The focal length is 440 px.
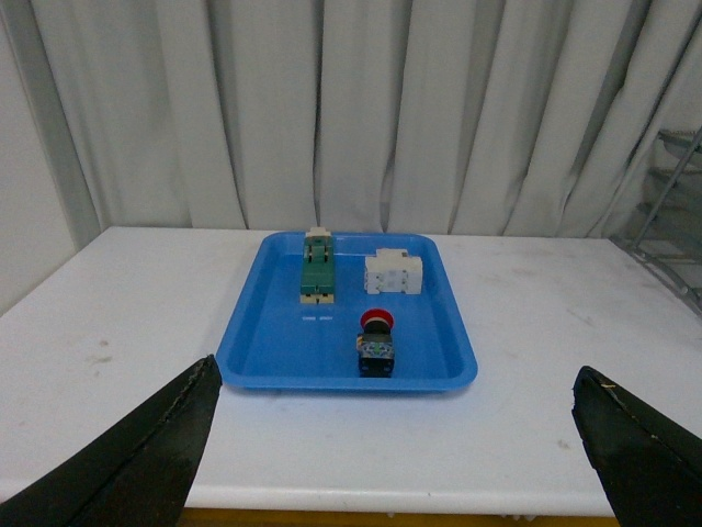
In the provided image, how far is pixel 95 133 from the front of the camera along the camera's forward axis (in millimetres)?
646

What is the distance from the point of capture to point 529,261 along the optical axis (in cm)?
67.2

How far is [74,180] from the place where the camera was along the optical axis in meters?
0.672

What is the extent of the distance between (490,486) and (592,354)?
0.231 m

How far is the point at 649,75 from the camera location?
57.9 centimetres

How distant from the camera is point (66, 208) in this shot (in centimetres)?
65.7

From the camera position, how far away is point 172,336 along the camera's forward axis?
0.505 meters

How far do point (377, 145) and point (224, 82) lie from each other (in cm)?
23.0

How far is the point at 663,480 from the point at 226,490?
1.112 ft

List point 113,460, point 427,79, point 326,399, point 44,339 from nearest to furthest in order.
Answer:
point 113,460 < point 326,399 < point 44,339 < point 427,79

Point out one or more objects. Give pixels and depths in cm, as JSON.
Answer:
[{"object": "button", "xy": [375, 344], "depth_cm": 44.8}, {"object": "green-and-cream switch block", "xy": [319, 267], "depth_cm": 58.3}, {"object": "blue tray", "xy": [264, 351], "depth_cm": 48.4}, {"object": "white terminal block", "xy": [394, 273], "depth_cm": 57.0}]

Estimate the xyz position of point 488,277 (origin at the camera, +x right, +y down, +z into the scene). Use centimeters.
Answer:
(19.9, 1.0, 63.1)

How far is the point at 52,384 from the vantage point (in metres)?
0.437

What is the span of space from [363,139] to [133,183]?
1.226ft

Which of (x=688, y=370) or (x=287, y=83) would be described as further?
(x=287, y=83)

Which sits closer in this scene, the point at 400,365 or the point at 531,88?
the point at 400,365

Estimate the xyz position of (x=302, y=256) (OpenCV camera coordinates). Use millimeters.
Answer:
(-74, -21, 672)

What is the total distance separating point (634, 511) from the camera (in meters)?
0.081
